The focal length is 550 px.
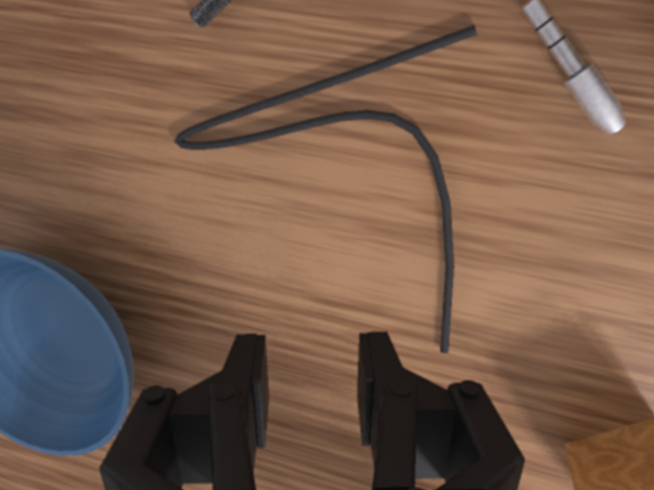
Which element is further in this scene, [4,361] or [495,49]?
[4,361]

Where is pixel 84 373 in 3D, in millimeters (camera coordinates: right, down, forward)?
(-136, 72, 303)

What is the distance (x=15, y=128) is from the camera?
0.264 metres

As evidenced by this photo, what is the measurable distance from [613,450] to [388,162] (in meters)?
0.152

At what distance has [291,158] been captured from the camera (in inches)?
9.15

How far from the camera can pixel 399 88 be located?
0.211m

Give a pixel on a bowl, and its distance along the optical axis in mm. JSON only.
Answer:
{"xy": [51, 356], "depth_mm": 306}

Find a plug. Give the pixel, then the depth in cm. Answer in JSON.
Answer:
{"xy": [577, 72], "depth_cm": 18.7}

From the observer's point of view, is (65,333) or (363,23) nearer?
(363,23)

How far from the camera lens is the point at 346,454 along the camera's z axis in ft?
0.919

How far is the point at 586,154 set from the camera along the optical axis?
0.663 feet

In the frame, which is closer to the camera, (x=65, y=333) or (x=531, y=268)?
(x=531, y=268)

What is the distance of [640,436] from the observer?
0.226 m

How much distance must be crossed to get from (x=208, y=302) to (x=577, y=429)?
0.180 metres

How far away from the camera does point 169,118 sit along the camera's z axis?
241mm

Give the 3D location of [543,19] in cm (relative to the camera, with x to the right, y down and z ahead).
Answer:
(7.2, -7.6, 18.4)

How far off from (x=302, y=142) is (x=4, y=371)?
0.219 meters

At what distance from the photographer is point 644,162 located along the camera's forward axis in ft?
0.650
